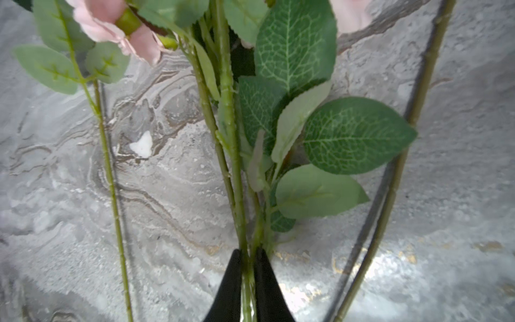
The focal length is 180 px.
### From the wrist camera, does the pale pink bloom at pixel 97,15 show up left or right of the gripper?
To bring the tool in line with the pale pink bloom at pixel 97,15, nudge it left.

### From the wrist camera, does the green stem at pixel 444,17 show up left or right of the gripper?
To bring the tool in line with the green stem at pixel 444,17, nudge it right.

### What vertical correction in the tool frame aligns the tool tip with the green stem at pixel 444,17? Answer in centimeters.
The gripper's vertical error to the green stem at pixel 444,17, expressed in its own frame, is 10.8 cm up.

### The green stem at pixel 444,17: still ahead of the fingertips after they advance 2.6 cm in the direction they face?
yes

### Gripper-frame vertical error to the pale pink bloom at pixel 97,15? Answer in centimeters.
For the arm to point straight at the pale pink bloom at pixel 97,15, its up/down shift in the gripper's own frame is 11.0 cm up.

